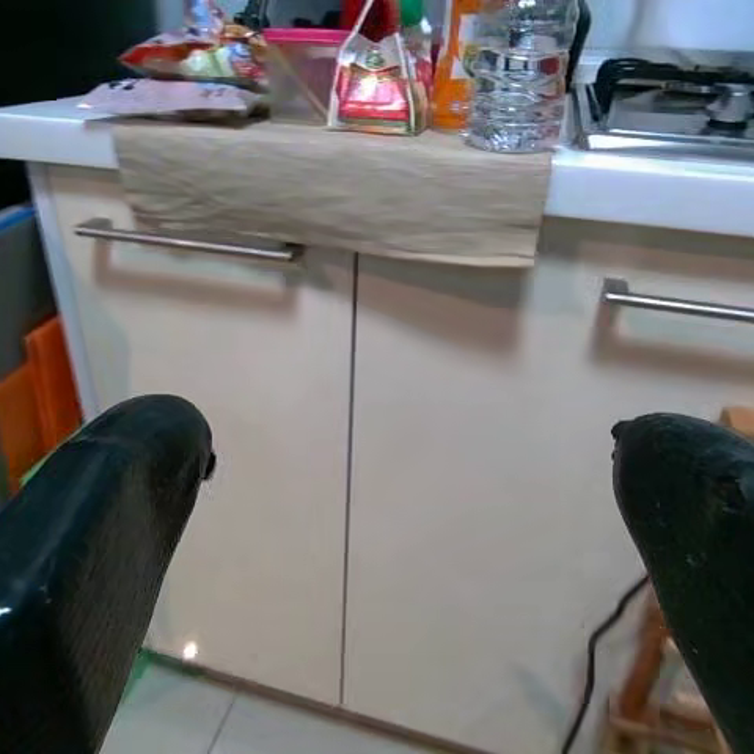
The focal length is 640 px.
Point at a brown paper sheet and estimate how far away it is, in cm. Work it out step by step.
Location: (325, 187)
Opposite edges: (321, 245), (332, 131)
Apparent size = √((332 − 321)² + (245 − 131)²) = 115 px
True size ≈ 8.6 cm
Distance from the camera = focal length × true size ÷ apparent size = 640 × 8.6 ÷ 115 = 47.9 cm
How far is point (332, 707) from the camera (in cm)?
81.9
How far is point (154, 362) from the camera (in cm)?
63.6
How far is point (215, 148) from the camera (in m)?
0.502
